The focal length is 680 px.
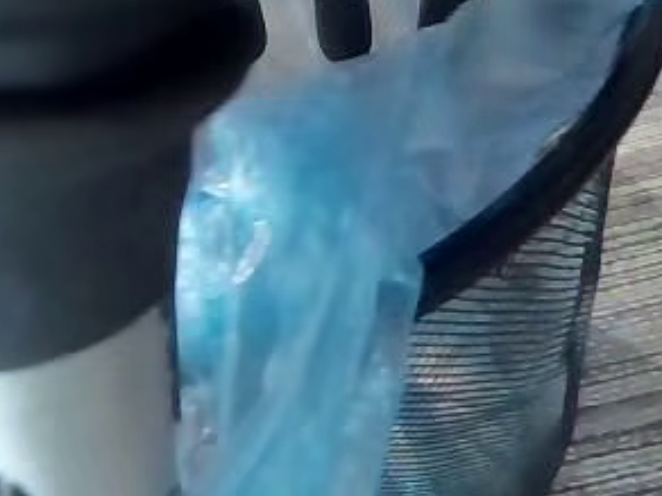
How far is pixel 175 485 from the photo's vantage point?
0.08 meters

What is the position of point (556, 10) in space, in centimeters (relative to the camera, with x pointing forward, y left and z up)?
(10.3, -3.6, 3.8)

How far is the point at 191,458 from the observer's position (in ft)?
0.26

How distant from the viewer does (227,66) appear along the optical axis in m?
0.06

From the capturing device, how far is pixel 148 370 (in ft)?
0.23

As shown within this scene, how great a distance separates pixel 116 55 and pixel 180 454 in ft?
0.16

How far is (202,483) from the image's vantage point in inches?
3.11

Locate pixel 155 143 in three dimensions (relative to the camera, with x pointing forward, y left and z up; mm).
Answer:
(55, 14, 8)

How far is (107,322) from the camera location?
0.06m

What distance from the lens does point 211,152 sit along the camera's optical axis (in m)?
0.11

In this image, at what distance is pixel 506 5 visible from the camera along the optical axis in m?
0.11

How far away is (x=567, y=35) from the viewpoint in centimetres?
10.2

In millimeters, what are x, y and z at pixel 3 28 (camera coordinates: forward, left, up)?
(45, 21, 14)
